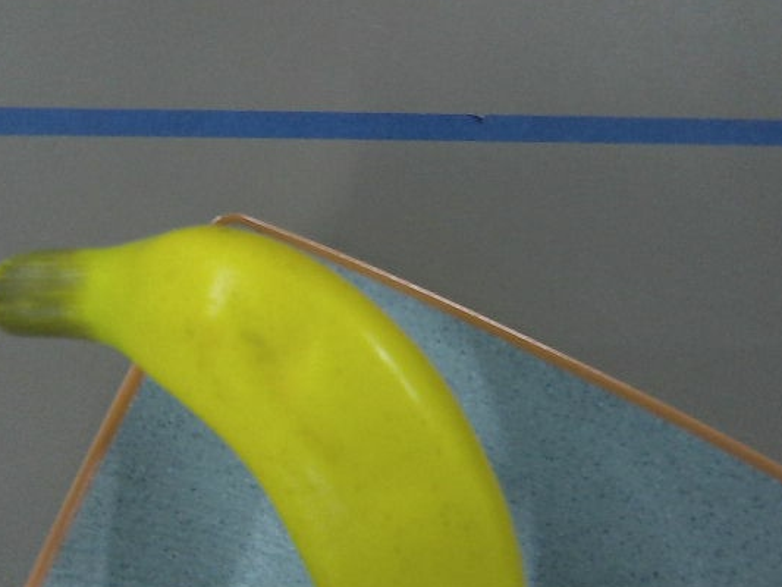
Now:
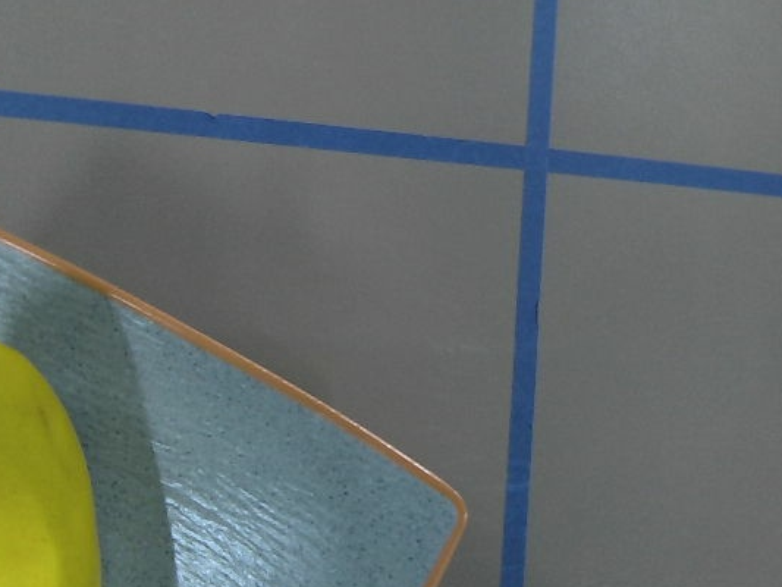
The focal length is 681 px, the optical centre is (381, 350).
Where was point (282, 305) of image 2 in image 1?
[565, 313]
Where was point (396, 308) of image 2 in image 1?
[685, 307]
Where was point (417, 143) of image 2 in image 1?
[693, 127]
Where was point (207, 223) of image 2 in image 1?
[482, 233]
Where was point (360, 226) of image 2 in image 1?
[640, 222]
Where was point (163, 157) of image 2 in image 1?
[432, 167]
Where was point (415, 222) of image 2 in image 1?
[698, 212]
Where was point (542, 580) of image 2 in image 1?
out of view
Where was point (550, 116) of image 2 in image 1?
out of view
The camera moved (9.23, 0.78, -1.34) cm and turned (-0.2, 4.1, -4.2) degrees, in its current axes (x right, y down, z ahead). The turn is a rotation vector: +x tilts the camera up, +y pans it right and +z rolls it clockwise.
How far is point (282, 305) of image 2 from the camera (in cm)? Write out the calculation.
Match in image 1: (565, 313)
Lens distortion: small
With the camera's turn undone = (565, 313) rotated by (0.2, -4.1, 4.2) degrees = (516, 323)
Parallax in x = 516 - 282 = 234 px
Pixels from centre = 516 - 381 = 135 px
Depth = (focal length * move right - pixels from centre * move ahead) / parallax = (681 * 9.23 - 135 * (-1.34)) / 234 = (6285.63 - (-180.9)) / 234 = 6466.53 / 234 = 27.6 cm
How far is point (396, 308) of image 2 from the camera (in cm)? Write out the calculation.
Match in image 1: (685, 307)
Lens distortion: small
With the camera's turn undone = (685, 307) rotated by (0.2, -4.1, 4.2) degrees = (631, 326)
Parallax in x = 631 - 396 = 235 px
Pixels from centre = 631 - 381 = 250 px
Depth = (focal length * move right - pixels from centre * move ahead) / parallax = (681 * 9.23 - 250 * (-1.34)) / 235 = (6285.63 - (-335)) / 235 = 6620.63 / 235 = 28.2 cm
